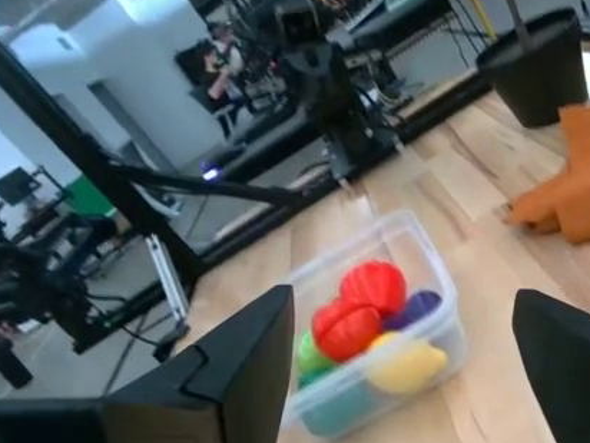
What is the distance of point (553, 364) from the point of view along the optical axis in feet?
0.28

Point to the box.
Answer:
(403, 304)

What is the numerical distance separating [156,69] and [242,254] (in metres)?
4.54

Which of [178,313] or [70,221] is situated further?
[70,221]

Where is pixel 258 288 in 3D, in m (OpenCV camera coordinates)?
(-0.048, 0.093, 0.654)

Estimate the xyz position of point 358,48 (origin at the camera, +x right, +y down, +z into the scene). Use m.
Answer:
(0.082, -0.219, 0.586)

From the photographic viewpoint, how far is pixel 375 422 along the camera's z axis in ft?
1.10

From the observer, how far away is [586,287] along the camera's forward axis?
12.13 inches

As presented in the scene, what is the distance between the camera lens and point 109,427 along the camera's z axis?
39 mm

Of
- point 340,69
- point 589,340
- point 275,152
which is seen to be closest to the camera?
point 589,340

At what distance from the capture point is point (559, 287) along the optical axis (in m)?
0.32

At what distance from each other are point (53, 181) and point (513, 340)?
5.33 meters

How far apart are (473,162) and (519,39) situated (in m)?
0.15

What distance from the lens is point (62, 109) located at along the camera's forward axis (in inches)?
30.38

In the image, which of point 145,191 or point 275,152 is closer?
point 145,191

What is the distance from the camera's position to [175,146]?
16.777 feet

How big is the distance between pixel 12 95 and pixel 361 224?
542mm

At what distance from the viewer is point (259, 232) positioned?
0.82 m
